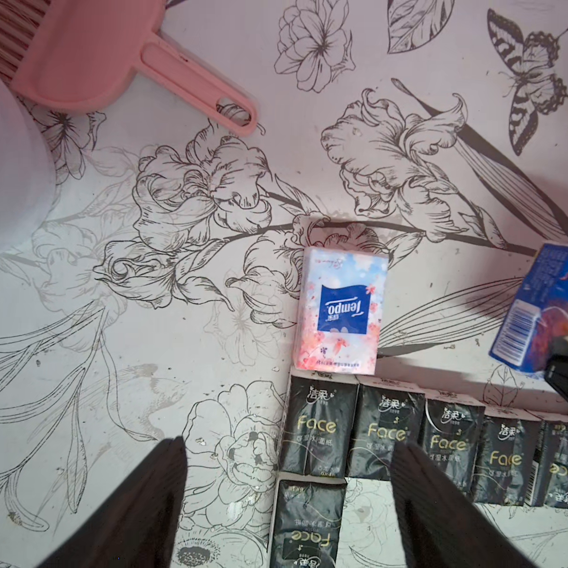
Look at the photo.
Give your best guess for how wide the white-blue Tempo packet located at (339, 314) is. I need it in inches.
2.1
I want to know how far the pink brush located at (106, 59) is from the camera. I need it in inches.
7.7
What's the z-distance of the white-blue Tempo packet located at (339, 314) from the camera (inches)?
8.0
